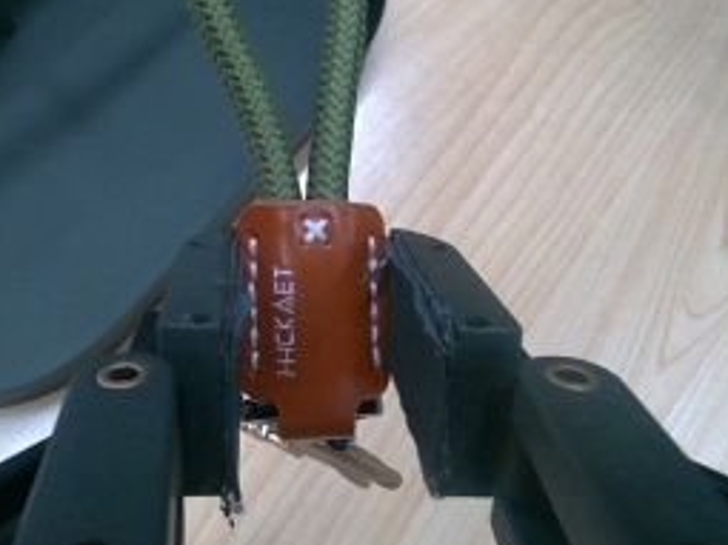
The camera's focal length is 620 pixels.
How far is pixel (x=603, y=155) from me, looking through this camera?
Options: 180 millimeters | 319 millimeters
319 millimeters
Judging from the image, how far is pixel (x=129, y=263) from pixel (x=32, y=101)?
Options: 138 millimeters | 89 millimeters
89 millimeters
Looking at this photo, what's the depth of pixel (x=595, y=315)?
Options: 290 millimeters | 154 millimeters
290 millimeters
